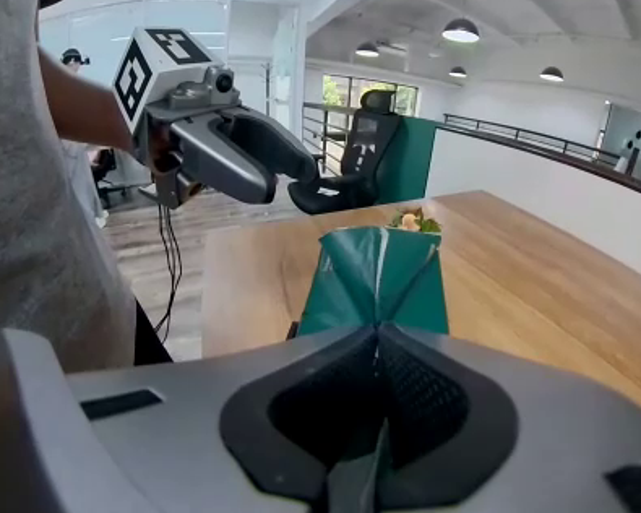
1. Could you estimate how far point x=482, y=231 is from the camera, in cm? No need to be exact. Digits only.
59
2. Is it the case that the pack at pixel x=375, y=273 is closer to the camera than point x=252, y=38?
yes
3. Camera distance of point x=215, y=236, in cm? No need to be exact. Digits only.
60
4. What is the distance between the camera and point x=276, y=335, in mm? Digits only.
378
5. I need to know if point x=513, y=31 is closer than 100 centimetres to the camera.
no
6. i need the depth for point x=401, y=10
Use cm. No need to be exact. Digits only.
348
